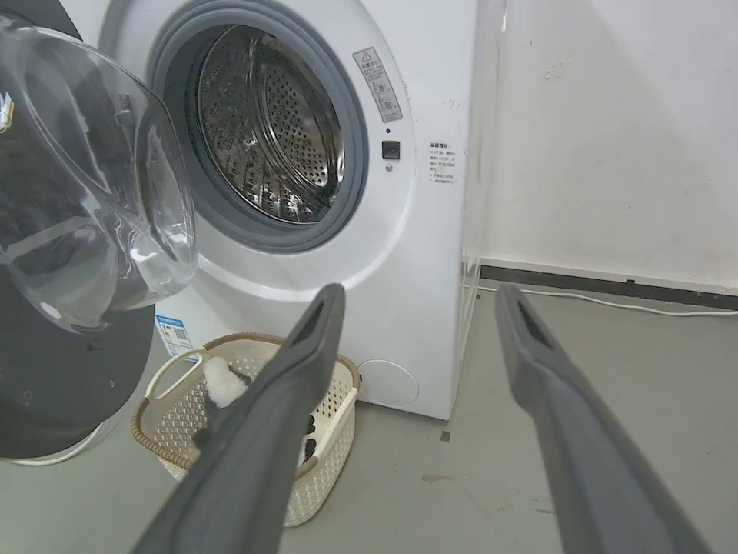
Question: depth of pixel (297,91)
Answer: 32.1 in.

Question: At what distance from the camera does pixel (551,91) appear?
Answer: 30.9 in.

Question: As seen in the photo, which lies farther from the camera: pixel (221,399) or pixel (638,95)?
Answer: Pixel (638,95).

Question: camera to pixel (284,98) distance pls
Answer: 32.4 in.

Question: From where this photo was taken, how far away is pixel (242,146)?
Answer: 29.1 in.

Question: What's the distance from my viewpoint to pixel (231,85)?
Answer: 26.8 in.

